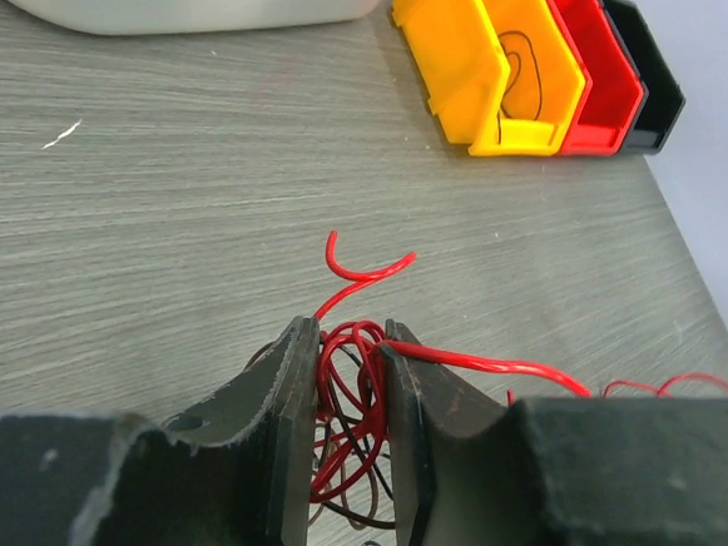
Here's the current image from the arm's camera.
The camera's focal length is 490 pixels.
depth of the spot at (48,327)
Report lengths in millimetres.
Around 204 mm.

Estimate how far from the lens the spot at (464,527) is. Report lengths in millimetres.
Around 53 mm.

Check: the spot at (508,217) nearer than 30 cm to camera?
no

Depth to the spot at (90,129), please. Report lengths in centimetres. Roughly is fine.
I'd estimate 24 cm.

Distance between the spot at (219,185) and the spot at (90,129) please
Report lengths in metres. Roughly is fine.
About 0.07 m.

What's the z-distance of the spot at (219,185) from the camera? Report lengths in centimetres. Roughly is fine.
27 cm, roughly.

